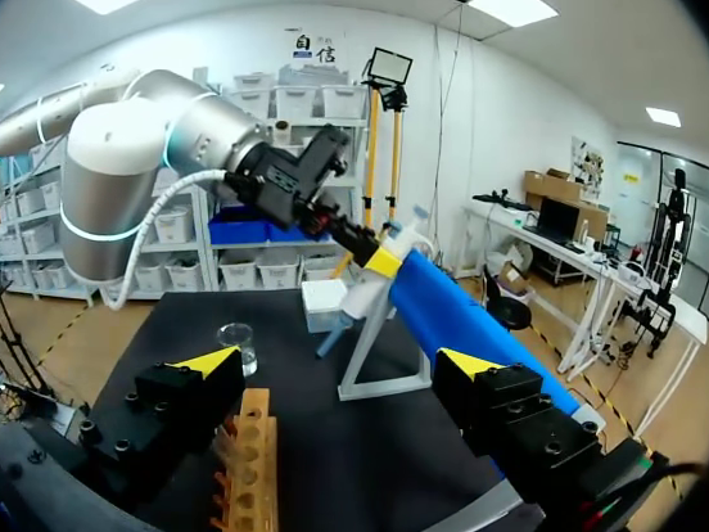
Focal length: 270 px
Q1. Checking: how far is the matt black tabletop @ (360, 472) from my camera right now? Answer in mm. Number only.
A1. 289

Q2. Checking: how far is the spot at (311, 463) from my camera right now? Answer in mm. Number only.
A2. 298

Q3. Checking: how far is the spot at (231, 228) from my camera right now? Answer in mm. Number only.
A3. 1685

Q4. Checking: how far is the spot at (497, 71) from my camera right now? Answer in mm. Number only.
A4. 2119

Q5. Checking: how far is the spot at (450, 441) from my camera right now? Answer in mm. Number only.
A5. 330

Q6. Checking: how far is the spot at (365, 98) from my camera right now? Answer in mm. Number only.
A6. 1608

